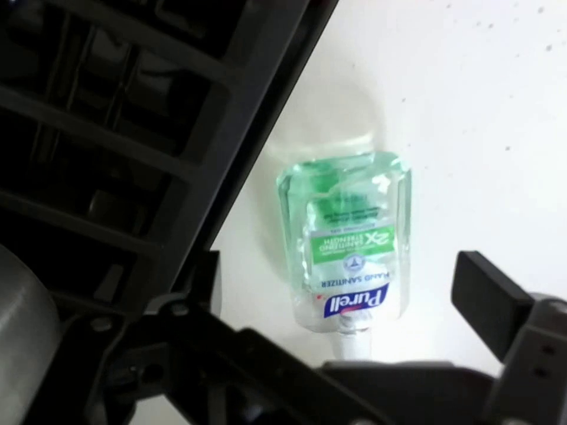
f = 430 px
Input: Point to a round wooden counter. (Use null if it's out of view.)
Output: null
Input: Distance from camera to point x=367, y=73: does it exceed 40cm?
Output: No
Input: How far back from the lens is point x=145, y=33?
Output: ~18.1cm
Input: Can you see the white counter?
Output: Yes
